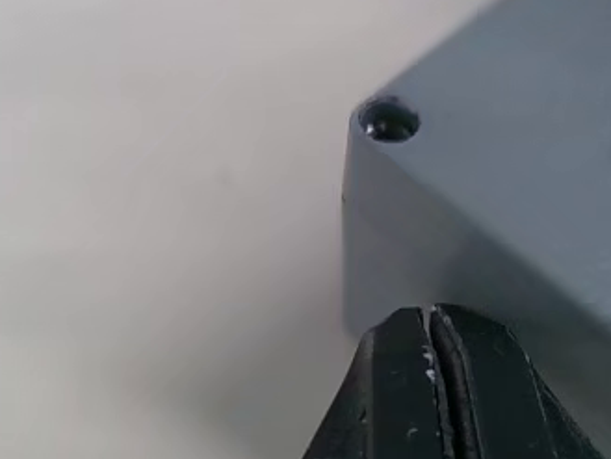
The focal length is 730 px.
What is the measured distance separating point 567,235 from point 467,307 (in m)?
0.017

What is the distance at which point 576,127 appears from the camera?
8.9cm

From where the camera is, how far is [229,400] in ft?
0.431

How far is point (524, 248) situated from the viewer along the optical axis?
8.1 centimetres

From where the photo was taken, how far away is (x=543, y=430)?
2.61 inches

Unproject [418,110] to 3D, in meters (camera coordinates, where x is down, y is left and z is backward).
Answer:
(-0.015, -0.014, -0.091)

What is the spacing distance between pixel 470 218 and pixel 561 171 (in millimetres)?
13

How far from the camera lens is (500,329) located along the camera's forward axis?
0.278 ft

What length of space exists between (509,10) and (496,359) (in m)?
0.051

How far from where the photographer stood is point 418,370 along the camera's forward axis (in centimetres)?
7.8

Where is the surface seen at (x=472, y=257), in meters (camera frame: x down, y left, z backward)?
(0.003, -0.020, -0.086)

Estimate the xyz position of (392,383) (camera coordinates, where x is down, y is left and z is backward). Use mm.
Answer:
(16, -9, -75)

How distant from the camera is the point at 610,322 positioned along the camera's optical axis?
76 millimetres

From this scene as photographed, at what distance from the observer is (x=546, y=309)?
82 millimetres

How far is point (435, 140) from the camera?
0.290 feet

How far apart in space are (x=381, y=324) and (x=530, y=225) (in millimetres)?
21
